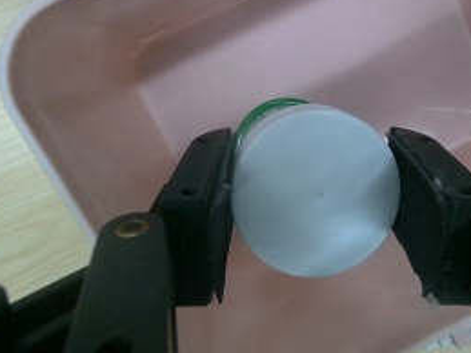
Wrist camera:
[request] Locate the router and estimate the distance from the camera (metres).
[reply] There isn't a router in this view.
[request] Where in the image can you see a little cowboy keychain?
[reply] The camera can't see the little cowboy keychain from here.
